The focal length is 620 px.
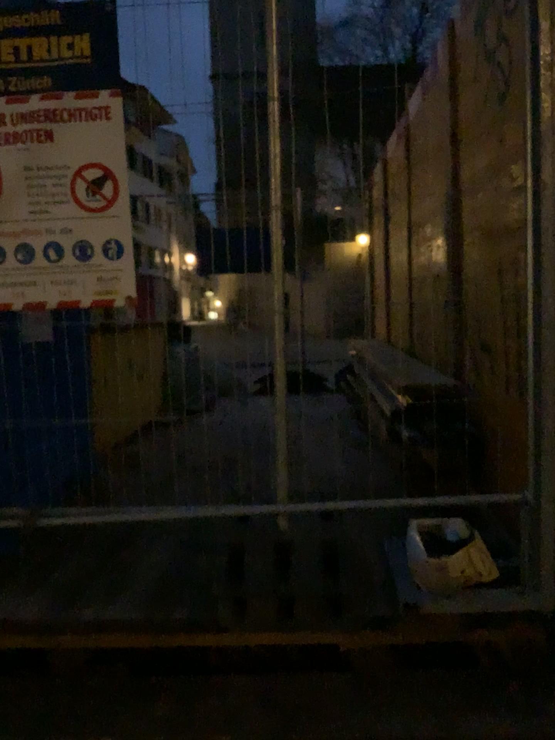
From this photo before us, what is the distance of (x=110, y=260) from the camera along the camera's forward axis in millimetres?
1841

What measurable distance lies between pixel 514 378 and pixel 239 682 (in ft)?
4.08

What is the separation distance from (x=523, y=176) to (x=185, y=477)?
2251 mm

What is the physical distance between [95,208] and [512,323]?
1277 mm

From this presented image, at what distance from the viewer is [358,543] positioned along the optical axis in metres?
2.31

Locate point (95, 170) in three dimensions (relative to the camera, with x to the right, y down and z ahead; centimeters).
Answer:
(-53, -56, 180)

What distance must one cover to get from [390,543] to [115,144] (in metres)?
1.56

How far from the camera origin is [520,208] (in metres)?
1.93

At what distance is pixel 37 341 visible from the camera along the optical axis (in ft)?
7.09

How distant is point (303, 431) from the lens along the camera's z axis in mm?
4160

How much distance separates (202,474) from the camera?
3357 millimetres

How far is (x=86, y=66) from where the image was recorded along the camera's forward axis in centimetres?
177

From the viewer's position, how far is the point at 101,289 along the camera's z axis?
73.1 inches

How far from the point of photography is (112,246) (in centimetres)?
183

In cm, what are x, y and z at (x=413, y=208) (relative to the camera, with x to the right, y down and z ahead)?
(92, -103, 413)

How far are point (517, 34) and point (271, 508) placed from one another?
1626 mm

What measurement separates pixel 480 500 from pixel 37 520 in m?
1.33

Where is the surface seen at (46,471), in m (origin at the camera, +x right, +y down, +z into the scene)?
(-0.87, 0.42, 2.35)
